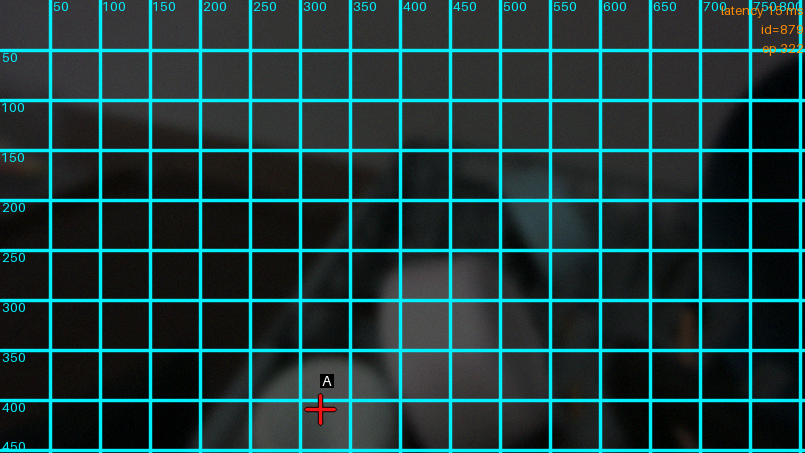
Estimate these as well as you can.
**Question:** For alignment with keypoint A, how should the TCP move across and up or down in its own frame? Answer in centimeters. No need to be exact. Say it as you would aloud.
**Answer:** Left: three centimetres, down: six centimetres

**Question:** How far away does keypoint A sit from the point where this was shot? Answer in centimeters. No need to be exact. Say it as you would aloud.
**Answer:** Sixteen centimetres

